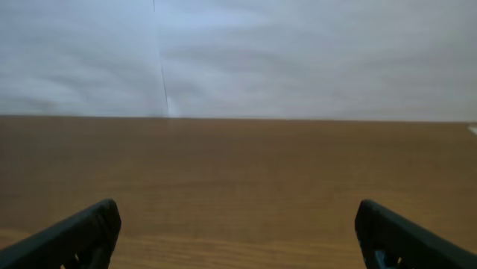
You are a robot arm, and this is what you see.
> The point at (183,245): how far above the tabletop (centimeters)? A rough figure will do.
Its height is 0 cm.
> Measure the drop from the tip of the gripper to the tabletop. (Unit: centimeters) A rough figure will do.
I'd estimate 20 cm.
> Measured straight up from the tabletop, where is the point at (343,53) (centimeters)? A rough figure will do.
Its height is 17 cm.
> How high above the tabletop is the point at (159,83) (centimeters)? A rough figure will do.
Its height is 10 cm.
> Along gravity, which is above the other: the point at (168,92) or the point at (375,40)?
It's the point at (375,40).
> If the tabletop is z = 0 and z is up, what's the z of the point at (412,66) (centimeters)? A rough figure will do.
Its height is 14 cm.
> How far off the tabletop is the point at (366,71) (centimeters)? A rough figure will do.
It's 13 cm up.
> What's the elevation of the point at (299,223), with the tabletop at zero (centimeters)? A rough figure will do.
It's 0 cm up.
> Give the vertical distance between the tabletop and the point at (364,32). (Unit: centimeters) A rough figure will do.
Its height is 21 cm.
